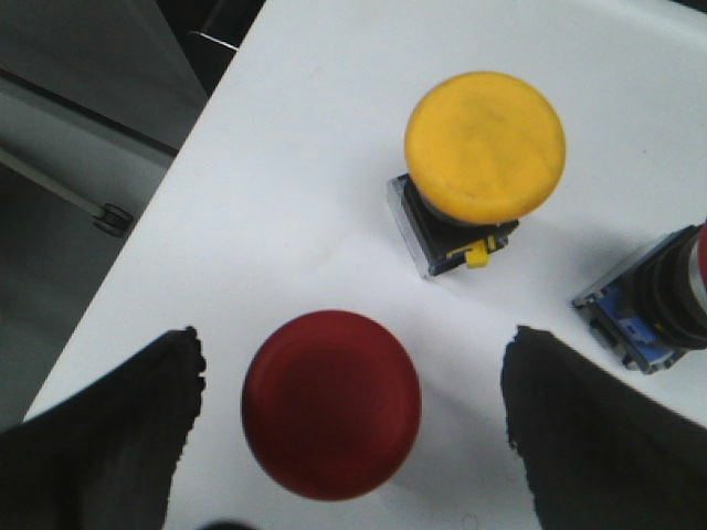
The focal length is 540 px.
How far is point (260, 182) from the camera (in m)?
0.21
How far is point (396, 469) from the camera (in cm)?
11.2
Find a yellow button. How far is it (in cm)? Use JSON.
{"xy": [484, 137], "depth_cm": 12.8}
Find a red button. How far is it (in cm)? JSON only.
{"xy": [329, 407], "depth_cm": 11.3}
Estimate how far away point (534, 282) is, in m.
0.20
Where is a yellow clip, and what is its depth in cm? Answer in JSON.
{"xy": [477, 253], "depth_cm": 16.2}
